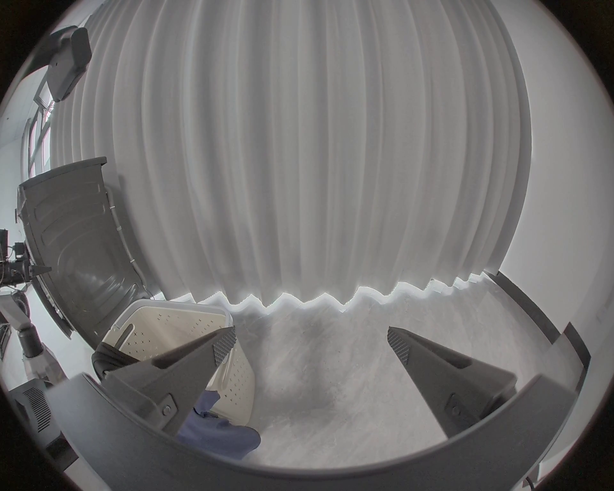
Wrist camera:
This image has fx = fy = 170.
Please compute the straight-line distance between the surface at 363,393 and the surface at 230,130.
Approx. 102.8 cm.
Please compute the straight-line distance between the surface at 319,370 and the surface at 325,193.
Approx. 66.0 cm.
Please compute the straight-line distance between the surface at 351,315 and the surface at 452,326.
Approx. 52.7 cm.
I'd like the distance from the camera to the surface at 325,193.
Approx. 59.3 cm.
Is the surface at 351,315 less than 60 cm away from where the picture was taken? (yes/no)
No.
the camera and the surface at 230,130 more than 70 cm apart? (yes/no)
No.
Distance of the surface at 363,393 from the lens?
Approx. 43.4 cm.
